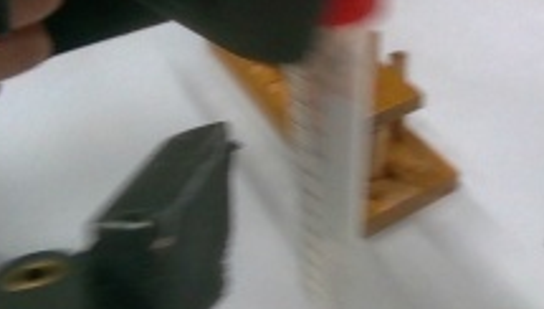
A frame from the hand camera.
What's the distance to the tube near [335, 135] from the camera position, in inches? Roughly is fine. ~5 in
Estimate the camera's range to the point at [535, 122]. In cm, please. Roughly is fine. ~34 cm
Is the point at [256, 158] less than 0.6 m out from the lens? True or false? True
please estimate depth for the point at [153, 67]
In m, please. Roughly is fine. ~0.46 m
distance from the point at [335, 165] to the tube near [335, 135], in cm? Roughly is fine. ~1 cm
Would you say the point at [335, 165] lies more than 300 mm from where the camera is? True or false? False
